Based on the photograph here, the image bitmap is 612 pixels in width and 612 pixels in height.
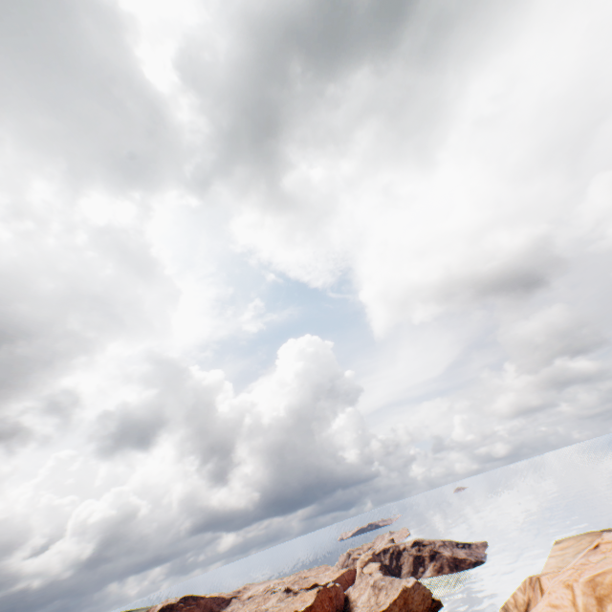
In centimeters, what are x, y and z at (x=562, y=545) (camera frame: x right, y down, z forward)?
(1055, 985, 1258)

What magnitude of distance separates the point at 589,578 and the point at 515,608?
4516mm

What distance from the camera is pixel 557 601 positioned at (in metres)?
7.73

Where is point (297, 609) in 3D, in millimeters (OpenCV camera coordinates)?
(-1883, 70321, 70875)

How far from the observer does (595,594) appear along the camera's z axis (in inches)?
286

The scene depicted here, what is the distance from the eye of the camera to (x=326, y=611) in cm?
7612

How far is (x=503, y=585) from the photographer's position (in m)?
76.7

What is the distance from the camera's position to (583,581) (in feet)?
25.0

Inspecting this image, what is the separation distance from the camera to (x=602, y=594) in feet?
23.5

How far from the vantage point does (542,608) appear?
7926mm

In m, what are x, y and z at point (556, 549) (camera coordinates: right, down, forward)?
(10.24, 9.97, 12.53)

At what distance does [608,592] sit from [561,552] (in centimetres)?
653

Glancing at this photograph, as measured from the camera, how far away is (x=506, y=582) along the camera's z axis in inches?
3059

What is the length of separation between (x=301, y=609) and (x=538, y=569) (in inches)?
2424

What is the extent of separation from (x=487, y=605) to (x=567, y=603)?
93.9 m

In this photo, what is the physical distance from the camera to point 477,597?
7538 cm
